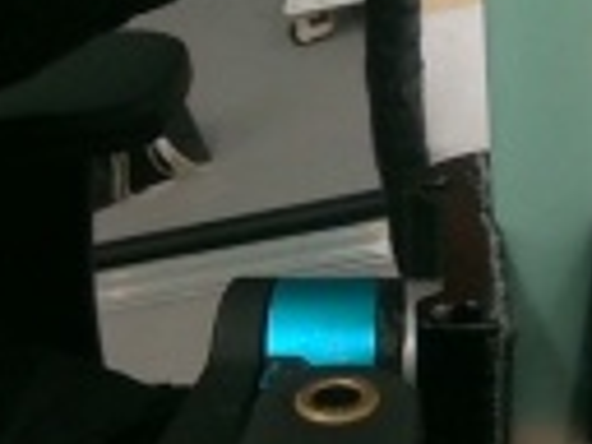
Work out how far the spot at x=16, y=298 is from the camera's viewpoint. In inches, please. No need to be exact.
around 18 in
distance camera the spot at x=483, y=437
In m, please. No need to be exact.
around 0.08 m
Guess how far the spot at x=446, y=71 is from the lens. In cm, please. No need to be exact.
around 45 cm
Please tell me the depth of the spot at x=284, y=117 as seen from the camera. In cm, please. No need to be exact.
around 196 cm
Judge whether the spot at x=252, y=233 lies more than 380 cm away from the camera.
no
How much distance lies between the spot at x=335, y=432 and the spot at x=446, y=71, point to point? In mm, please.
around 401 mm
